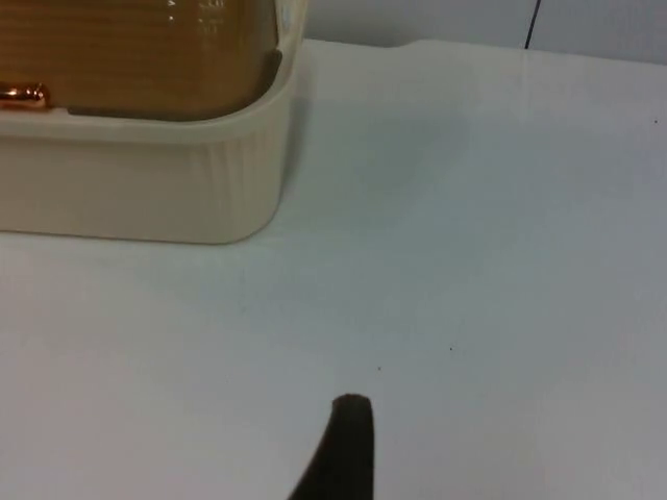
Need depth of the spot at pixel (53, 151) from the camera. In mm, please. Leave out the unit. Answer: 440
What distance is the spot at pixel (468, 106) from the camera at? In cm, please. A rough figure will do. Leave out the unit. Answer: 66
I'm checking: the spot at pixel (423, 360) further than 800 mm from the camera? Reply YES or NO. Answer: NO
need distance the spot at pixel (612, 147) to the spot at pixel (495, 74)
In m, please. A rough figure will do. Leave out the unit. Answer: 0.15
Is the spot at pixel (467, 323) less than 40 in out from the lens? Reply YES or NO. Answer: YES
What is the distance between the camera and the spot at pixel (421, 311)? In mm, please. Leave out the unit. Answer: 493
